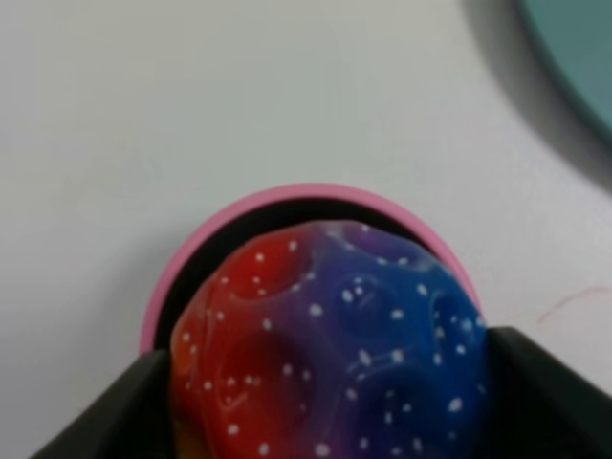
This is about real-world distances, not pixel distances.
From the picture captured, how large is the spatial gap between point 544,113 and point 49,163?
17.6cm

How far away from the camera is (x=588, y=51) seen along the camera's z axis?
19.3cm

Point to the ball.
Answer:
(336,343)

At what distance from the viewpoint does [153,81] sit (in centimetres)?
21.2

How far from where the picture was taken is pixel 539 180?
0.657 ft

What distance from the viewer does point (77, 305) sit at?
8.06 inches

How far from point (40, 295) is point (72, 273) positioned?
1.3cm

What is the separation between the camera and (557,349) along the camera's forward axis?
19.3 centimetres

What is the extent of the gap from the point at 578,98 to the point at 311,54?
9.2cm

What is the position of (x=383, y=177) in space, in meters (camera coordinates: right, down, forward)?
(0.028, -0.017, 0.202)

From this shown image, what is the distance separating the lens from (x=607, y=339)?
0.193 m

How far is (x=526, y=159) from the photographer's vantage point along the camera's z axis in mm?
201

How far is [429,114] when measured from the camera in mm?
205

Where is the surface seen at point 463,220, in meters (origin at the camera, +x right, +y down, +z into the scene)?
(0.054, -0.002, 0.200)

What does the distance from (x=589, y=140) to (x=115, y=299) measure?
0.172 m
